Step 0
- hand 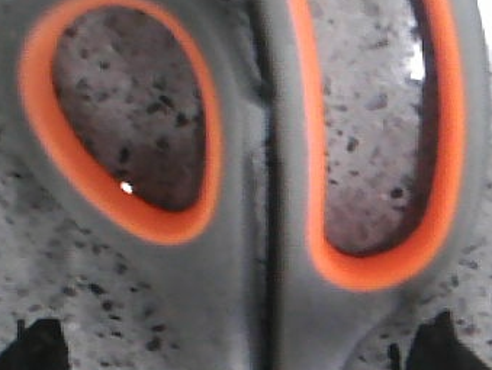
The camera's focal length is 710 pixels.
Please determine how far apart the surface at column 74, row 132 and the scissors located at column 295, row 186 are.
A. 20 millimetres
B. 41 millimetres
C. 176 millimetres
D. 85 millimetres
B
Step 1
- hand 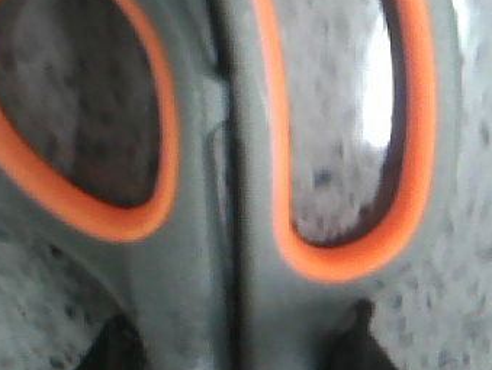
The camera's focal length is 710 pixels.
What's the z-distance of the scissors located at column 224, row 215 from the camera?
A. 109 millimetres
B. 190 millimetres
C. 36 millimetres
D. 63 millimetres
A
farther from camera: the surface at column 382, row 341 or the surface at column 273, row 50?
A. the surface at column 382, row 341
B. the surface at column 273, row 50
A
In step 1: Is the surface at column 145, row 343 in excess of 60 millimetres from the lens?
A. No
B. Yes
B
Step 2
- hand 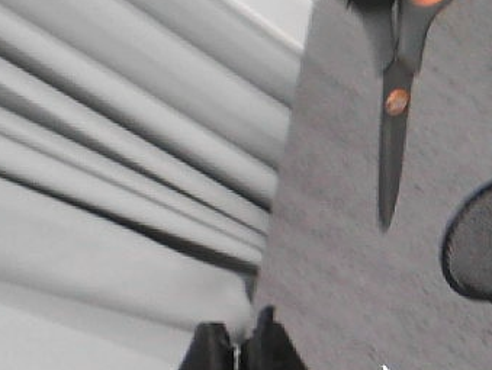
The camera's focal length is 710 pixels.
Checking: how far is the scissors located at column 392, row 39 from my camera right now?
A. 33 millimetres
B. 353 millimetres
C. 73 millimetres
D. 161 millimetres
B
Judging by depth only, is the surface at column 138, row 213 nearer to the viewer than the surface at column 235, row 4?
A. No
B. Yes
B
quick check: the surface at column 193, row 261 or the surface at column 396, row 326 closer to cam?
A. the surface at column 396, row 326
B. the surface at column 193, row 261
A
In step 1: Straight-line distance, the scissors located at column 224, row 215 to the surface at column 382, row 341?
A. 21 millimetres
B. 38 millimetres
B
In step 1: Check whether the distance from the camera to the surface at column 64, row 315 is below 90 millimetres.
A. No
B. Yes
A
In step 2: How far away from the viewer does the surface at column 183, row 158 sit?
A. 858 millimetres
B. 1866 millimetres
A
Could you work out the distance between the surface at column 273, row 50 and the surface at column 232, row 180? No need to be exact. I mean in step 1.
20 millimetres.
